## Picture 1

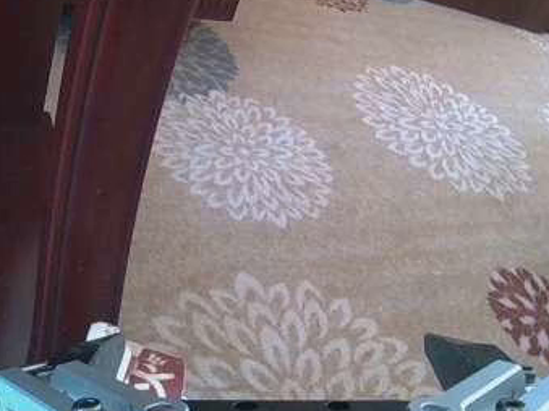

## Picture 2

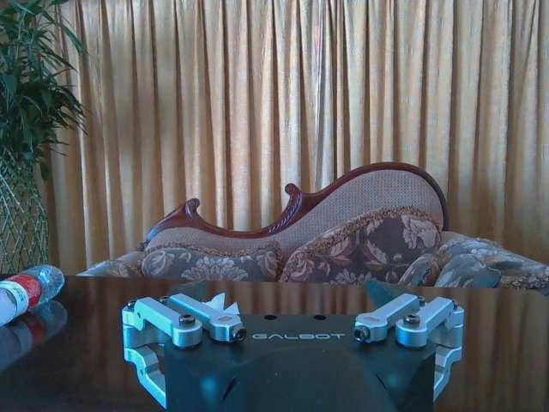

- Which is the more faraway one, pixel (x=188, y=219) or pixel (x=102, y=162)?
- pixel (x=102, y=162)
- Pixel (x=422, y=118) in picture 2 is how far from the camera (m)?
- 2.24 metres
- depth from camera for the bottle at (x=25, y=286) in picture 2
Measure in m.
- 0.51 metres
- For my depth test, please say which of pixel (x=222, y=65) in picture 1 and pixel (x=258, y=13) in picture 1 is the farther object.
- pixel (x=258, y=13) in picture 1
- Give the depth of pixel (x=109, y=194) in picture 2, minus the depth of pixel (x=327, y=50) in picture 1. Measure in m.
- 1.03 metres
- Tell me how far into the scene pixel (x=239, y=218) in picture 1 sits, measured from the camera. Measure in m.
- 0.97 metres
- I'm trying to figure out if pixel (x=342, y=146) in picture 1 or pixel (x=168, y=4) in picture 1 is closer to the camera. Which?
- pixel (x=168, y=4) in picture 1
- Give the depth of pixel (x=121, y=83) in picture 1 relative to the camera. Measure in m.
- 0.42 metres
